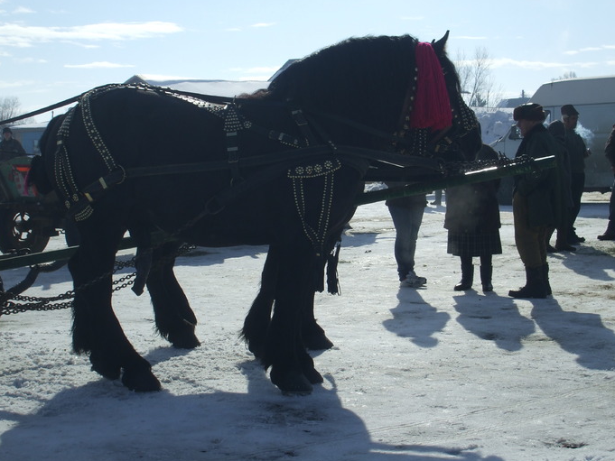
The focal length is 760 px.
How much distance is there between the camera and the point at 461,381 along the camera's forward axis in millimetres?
4751

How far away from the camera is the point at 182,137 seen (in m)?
4.63

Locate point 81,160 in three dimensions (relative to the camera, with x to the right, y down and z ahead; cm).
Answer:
(-140, -44, 474)

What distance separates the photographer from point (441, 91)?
15.6ft

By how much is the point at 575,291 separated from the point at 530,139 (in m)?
1.71

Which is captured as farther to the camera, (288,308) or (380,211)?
(380,211)

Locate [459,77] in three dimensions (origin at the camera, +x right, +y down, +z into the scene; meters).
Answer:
(0.99, -1.00, 4.99)

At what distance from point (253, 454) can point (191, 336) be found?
2.16 meters

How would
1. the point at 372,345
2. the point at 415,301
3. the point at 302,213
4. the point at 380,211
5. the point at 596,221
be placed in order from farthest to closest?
the point at 380,211
the point at 596,221
the point at 415,301
the point at 372,345
the point at 302,213

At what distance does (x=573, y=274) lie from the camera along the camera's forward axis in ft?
29.8

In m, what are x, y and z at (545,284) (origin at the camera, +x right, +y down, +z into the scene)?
(2.40, 0.55, 7.70)

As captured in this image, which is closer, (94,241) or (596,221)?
(94,241)

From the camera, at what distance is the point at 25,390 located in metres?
4.66

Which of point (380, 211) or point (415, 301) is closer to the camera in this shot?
point (415, 301)

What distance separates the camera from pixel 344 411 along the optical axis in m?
4.25

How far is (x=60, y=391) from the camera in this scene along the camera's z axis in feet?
15.4

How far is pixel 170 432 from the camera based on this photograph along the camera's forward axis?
156 inches

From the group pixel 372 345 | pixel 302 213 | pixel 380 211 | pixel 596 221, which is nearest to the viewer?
pixel 302 213

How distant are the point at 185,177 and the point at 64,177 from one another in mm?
814

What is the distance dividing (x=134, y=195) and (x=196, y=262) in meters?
5.87

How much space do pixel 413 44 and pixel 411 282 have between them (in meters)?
3.95

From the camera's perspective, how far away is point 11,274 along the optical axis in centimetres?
981

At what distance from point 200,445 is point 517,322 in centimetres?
365
